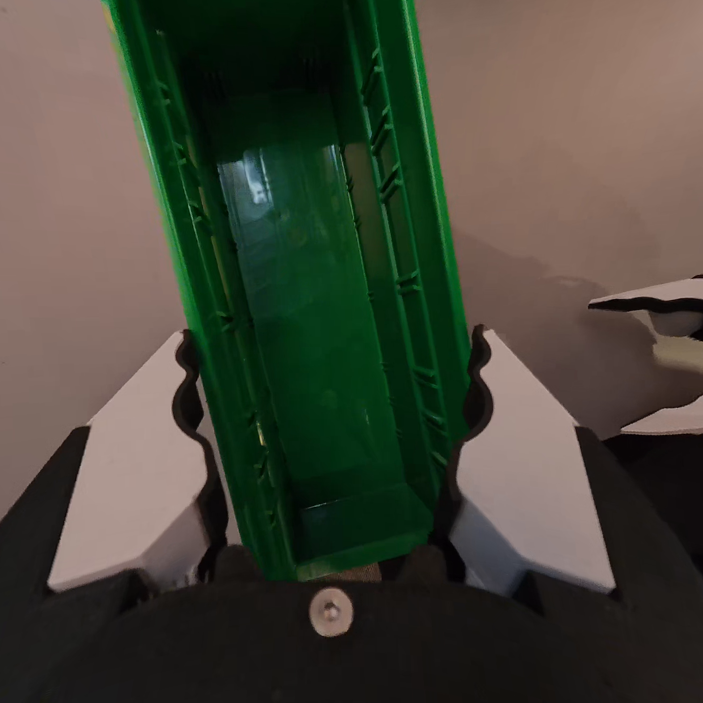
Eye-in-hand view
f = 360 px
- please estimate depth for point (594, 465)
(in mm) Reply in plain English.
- 77 millimeters or so.
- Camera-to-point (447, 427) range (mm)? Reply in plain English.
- It's about 170 millimeters away.
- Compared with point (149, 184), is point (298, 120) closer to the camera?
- yep
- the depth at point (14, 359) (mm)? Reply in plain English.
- Close to 276 millimeters.
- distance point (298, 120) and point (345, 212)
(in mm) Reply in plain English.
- Somewhere around 59 millimeters.
